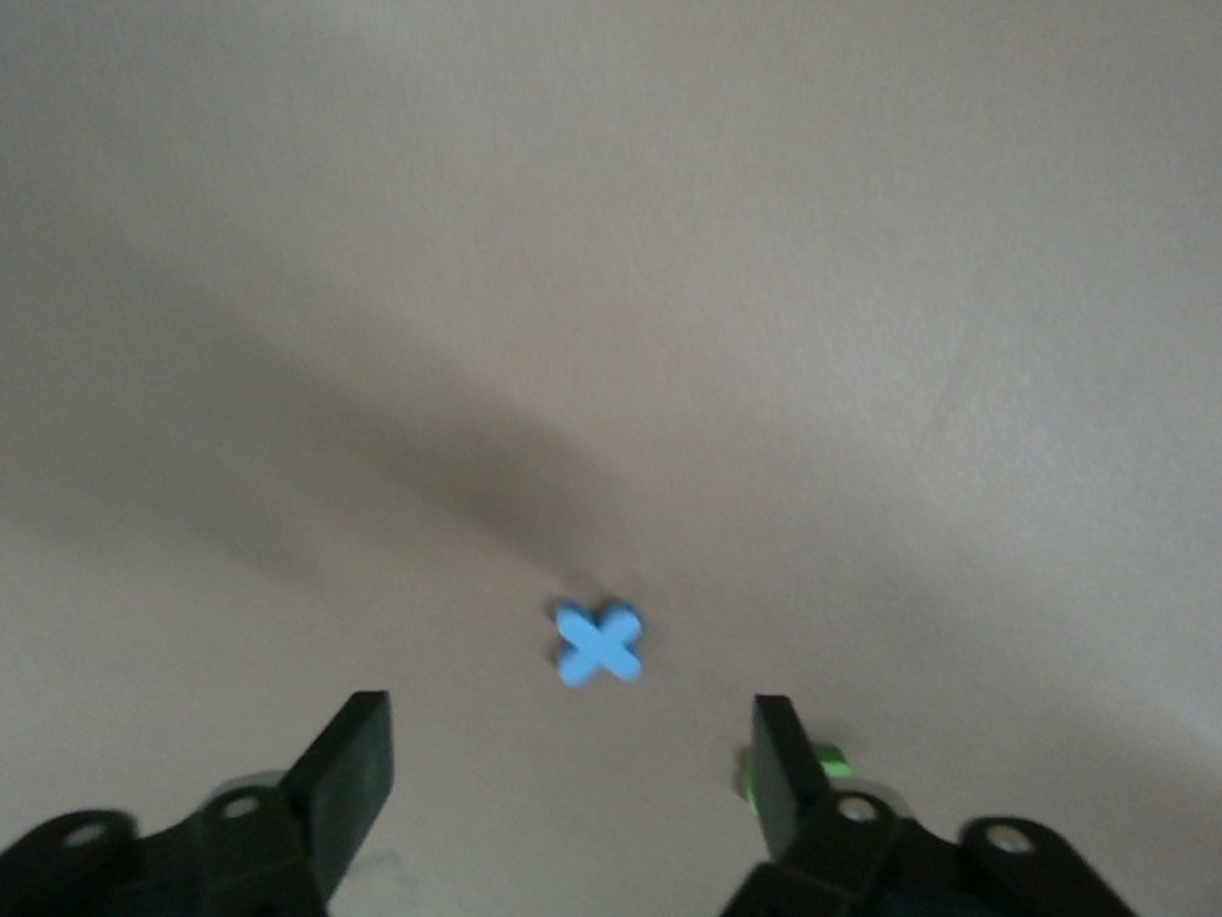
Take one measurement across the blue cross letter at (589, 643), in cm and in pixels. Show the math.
True size ≈ 2.2 cm
Edge pixels: (564, 643), (636, 643)
Size in the image = 636 - 564 = 72 px
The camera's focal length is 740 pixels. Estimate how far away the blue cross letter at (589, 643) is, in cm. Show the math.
Distance from the camera = focal length · true size / size in the image = 740 · 2.2 / 72 = 22.6 cm
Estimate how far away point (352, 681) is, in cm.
22.5
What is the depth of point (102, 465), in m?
0.200
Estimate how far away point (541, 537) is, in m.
0.214
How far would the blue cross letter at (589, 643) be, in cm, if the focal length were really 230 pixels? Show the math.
Distance from the camera = focal length · true size / size in the image = 230 · 2.2 / 72 = 7.0 cm
